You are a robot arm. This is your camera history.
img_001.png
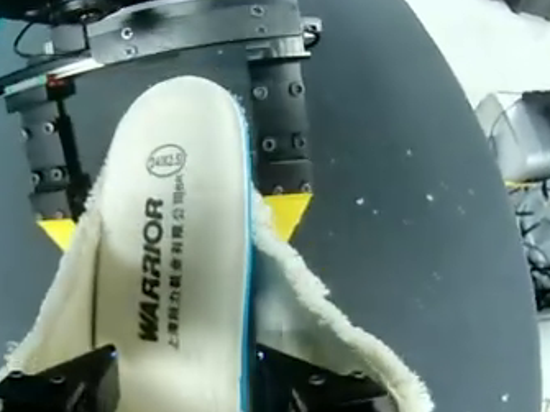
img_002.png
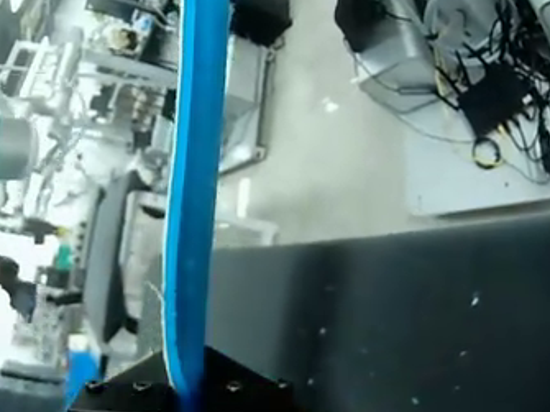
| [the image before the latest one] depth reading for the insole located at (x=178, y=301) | 10.9 cm |
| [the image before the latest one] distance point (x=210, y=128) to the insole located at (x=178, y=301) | 6.6 cm |
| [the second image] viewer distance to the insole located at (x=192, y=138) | 6.8 cm |
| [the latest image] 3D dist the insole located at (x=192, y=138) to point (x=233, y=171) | 211.5 cm |
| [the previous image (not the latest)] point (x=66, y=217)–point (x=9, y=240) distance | 8.4 cm |
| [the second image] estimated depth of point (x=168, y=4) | 178.0 cm |
